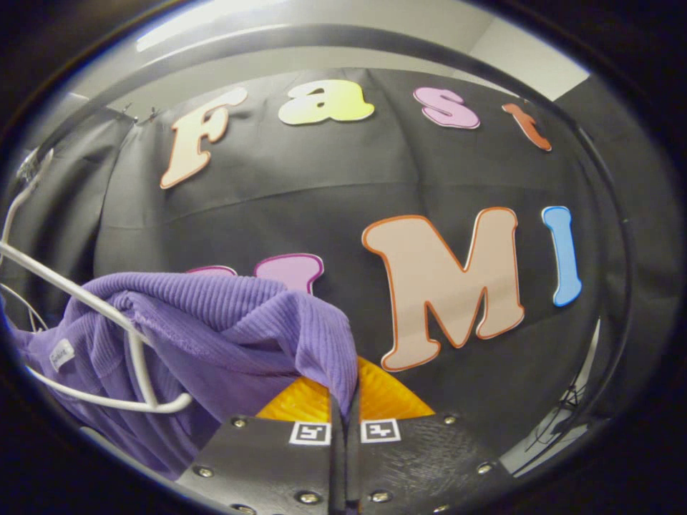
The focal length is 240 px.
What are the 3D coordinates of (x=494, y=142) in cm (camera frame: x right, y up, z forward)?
(41.7, 36.5, 45.8)

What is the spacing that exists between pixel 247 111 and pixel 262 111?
0.045 m

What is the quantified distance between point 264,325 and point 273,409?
0.062m

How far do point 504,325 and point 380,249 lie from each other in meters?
0.319

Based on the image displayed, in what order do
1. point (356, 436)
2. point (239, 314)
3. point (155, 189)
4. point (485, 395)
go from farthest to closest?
point (155, 189), point (485, 395), point (239, 314), point (356, 436)

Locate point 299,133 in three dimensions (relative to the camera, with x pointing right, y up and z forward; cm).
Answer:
(-9.8, 31.7, 44.0)

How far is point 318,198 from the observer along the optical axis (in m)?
0.396

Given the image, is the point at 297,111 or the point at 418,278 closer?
the point at 418,278

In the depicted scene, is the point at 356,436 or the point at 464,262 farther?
the point at 464,262

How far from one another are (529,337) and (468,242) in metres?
0.304

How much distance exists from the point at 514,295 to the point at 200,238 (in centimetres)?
65.2

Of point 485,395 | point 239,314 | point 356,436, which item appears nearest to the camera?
point 356,436

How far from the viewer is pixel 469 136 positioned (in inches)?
18.07

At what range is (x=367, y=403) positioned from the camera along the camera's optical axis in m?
0.084

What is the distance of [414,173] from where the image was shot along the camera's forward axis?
1.346 feet

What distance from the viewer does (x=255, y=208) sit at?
0.399 m

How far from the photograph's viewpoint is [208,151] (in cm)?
42.6

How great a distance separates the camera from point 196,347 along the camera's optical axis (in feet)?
0.402

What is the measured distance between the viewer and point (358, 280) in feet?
1.214

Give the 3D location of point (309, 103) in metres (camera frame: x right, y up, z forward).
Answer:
(-0.088, 0.463, 0.472)

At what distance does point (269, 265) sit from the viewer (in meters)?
0.373

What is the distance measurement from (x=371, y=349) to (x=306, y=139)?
493mm

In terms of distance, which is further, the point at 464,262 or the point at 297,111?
the point at 297,111
